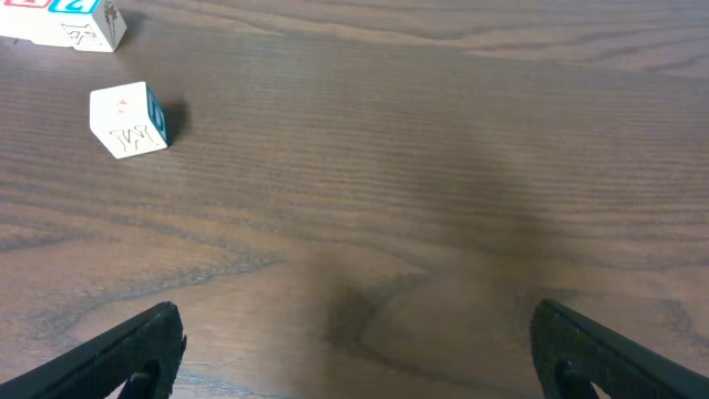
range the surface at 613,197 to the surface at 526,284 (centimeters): 9
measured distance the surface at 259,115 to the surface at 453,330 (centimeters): 17
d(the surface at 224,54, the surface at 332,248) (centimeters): 17
